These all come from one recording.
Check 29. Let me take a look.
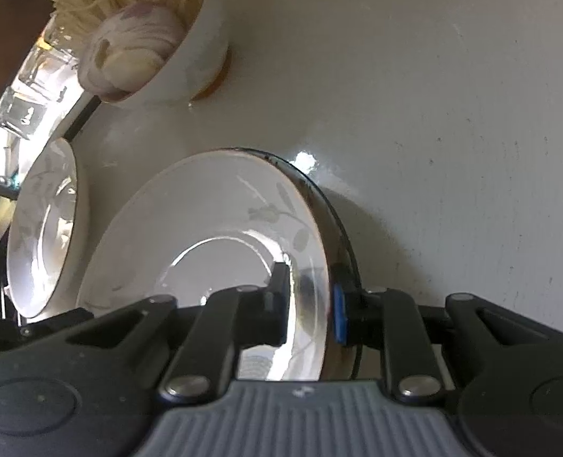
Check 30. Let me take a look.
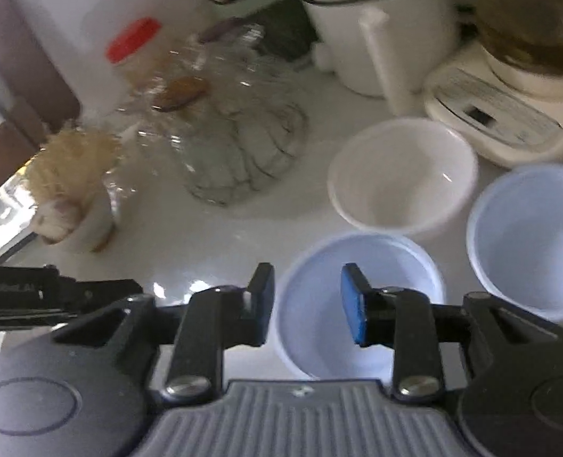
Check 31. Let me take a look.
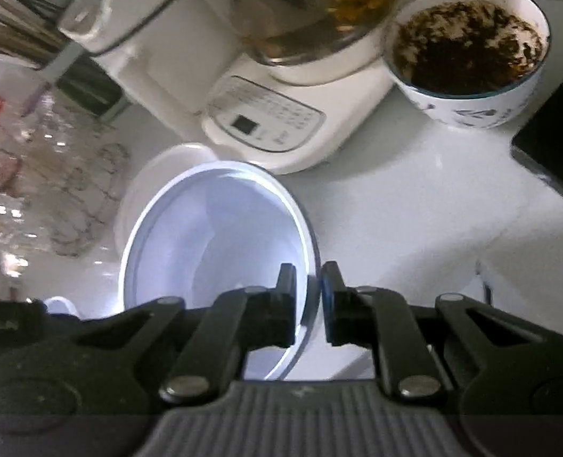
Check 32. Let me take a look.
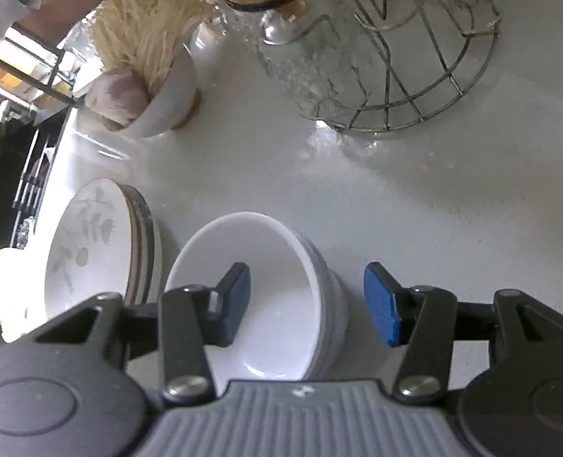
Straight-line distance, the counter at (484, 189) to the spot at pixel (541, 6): 15 cm.
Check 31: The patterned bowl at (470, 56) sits 26 cm from the camera.
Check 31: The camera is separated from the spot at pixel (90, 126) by 40 cm.
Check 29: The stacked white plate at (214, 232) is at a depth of 21 cm.
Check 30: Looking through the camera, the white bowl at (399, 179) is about 34 cm away.
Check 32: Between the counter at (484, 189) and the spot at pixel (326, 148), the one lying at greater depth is the spot at pixel (326, 148).
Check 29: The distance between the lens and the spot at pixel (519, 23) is 16 cm.
